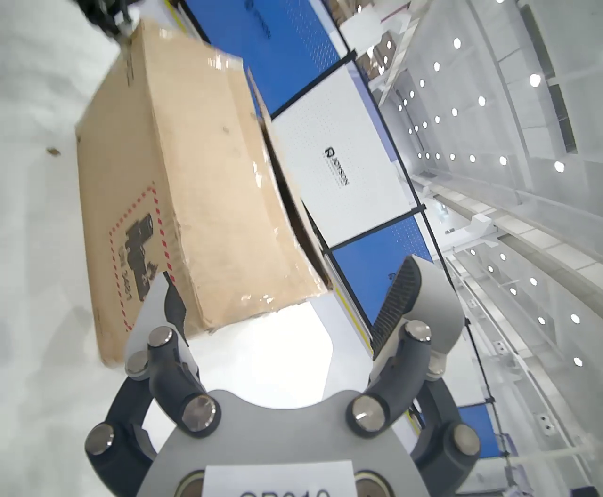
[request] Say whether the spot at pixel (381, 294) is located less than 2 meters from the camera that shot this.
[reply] no
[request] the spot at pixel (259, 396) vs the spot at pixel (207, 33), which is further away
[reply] spot at pixel (207, 33)
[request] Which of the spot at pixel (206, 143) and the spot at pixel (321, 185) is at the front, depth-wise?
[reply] spot at pixel (206, 143)
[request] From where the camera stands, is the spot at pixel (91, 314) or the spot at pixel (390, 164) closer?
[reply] spot at pixel (91, 314)
